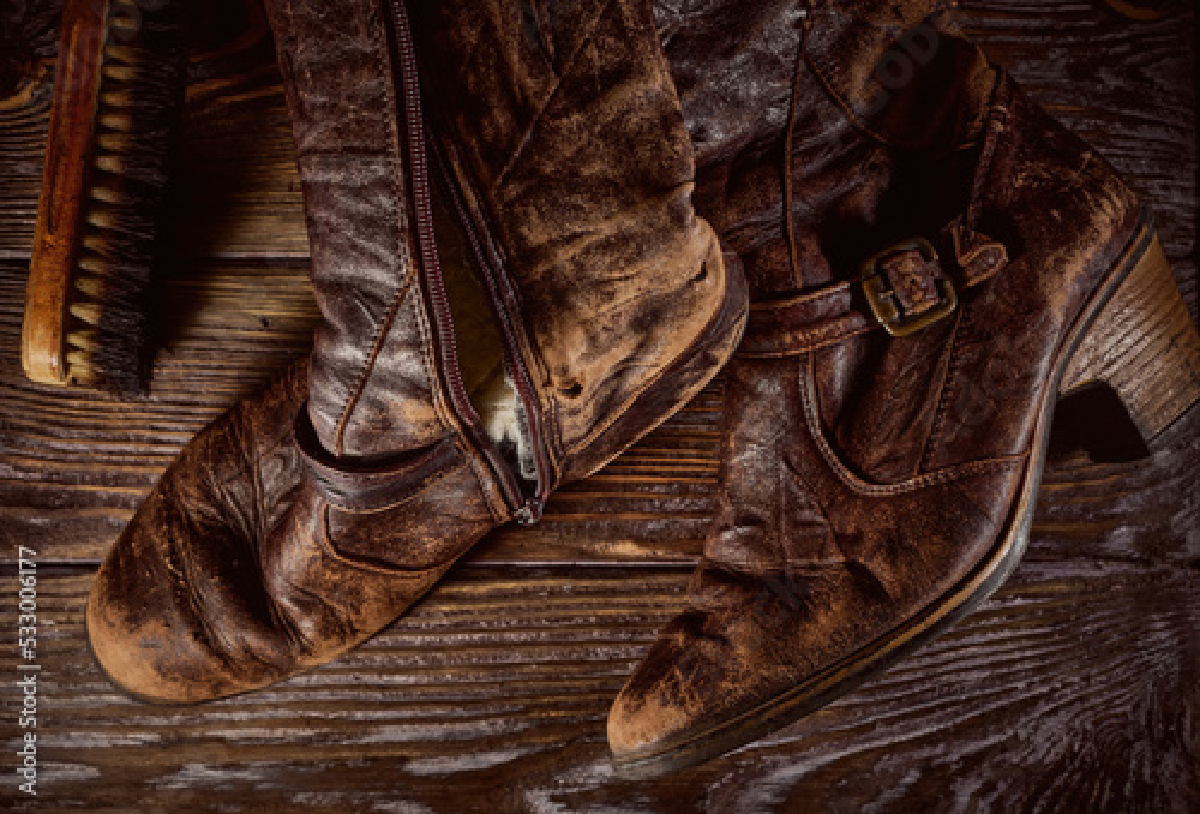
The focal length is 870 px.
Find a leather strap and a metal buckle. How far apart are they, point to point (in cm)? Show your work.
Leather strap: pixel (855, 296), depth ≈ 32.4 cm
Metal buckle: pixel (889, 296), depth ≈ 31.3 cm
Gap in the image plane ≈ 0.9 cm
Depth gap = 32.4 - 31.3 = 1.1 cm
Straight-line distance = √(gap in the image plane² + depth gap²) = √(0.9² + 1.1²) = 1.4 cm
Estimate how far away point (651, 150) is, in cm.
25.1
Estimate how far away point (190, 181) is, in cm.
41.6
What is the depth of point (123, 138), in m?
0.379
